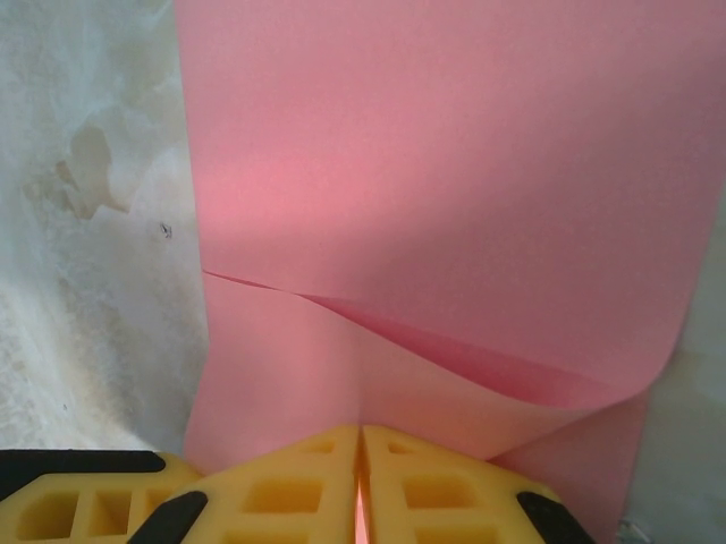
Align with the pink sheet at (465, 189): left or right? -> I'm going with right.
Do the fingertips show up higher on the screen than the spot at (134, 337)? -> No.
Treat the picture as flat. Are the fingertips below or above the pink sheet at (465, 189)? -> In the picture, the fingertips are below the pink sheet at (465, 189).
